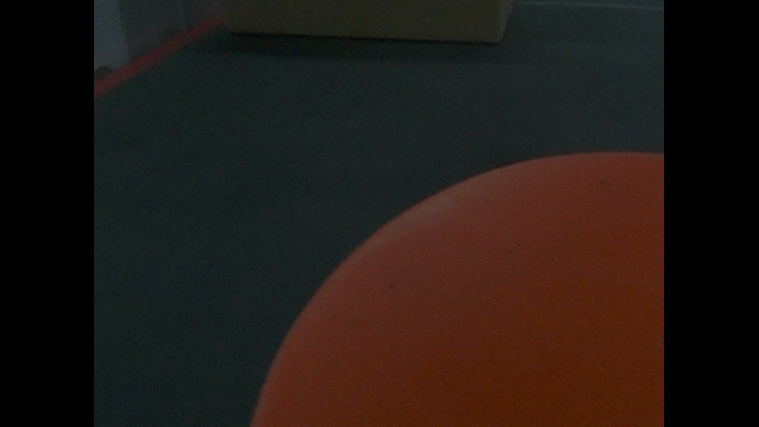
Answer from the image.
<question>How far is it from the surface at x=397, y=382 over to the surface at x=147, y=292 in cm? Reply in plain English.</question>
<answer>In the real scene, the surface at x=397, y=382 and the surface at x=147, y=292 are separated by 52.2 cm, point to point.</answer>
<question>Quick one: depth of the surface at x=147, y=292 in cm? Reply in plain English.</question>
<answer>Seen from the camera, the surface at x=147, y=292 lies at a depth of 55.8 cm.</answer>
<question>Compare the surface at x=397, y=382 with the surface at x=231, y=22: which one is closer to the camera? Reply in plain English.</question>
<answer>Weighing the surface at x=397, y=382 against the surface at x=231, y=22 for camera distance, the nearer is the surface at x=397, y=382.</answer>
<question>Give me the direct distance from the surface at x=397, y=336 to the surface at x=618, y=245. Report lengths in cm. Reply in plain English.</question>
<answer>A straight line from the surface at x=397, y=336 to the surface at x=618, y=245 would be 2.4 cm long.</answer>
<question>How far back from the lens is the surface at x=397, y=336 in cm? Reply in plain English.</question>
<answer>The surface at x=397, y=336 sits 6.9 cm from the camera.</answer>
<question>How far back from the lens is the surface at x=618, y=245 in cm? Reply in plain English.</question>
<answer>In camera coordinates, the surface at x=618, y=245 has a depth of 7.1 cm.</answer>
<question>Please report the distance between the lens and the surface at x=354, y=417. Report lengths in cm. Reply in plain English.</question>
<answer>The surface at x=354, y=417 appears at a camera distance of 6.7 cm.</answer>
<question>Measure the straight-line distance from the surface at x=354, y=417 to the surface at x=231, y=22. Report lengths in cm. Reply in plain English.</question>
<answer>The distance from the surface at x=354, y=417 to the surface at x=231, y=22 is 129.2 cm.</answer>
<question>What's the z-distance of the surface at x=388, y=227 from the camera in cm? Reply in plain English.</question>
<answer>The surface at x=388, y=227 sits 8.0 cm from the camera.</answer>
